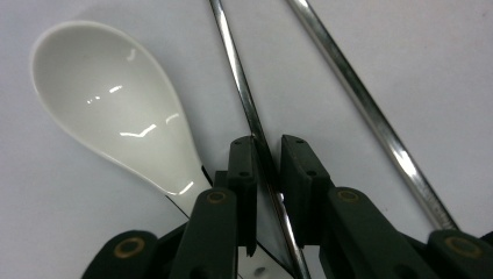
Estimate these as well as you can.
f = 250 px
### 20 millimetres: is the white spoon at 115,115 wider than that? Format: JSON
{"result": true}

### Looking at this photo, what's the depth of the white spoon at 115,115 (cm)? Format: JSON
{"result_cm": 8.8}

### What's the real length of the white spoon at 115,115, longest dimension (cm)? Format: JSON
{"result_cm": 6.5}

